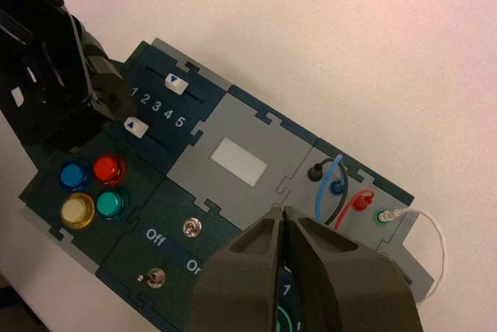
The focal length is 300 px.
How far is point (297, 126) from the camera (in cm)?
28.4
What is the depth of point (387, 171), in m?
0.356
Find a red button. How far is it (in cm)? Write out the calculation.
Pixel: (110, 165)
Endpoints: (109, 153), (109, 186)
Span in pixels = 186 − 153 = 33 px
Real span ≈ 3.0 cm
Distance = focal length × real span / span in pixels = 300 × 3.0 / 33 = 27.3 cm
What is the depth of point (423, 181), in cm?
35.1
